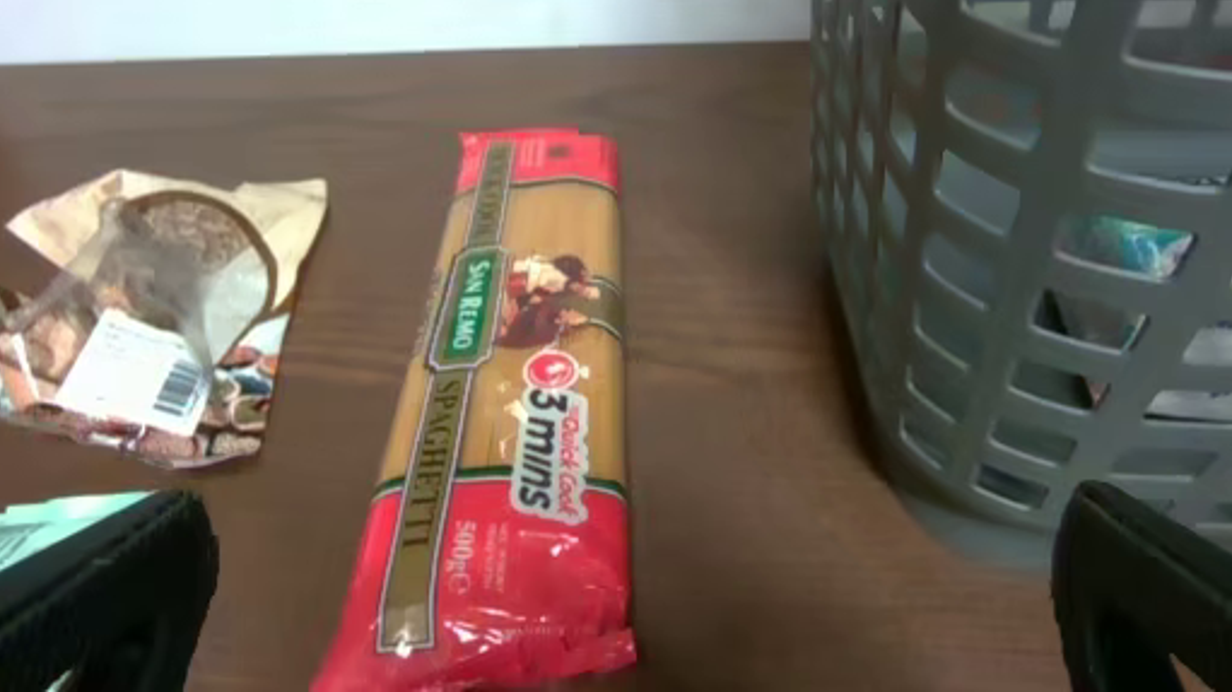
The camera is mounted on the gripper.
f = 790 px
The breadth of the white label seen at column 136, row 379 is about 5.1 cm.
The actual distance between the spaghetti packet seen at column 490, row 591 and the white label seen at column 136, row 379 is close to 17.7 cm.
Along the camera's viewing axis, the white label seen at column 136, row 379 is 30.6 cm out.
